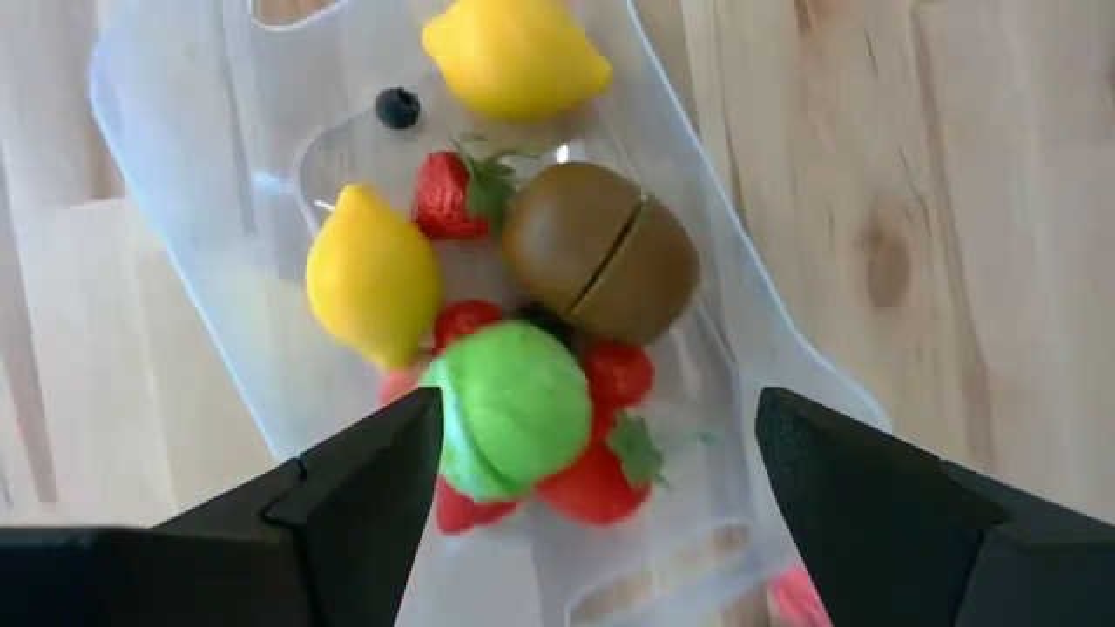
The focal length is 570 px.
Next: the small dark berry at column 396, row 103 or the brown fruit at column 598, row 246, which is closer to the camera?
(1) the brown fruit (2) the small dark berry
1

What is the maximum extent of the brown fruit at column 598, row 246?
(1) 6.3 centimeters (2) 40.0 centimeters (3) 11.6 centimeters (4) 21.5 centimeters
1

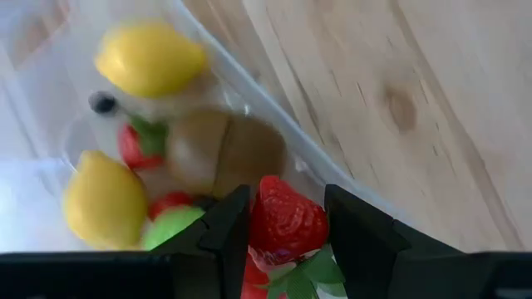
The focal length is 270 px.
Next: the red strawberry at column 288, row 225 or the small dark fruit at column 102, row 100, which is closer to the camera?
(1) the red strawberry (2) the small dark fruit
1

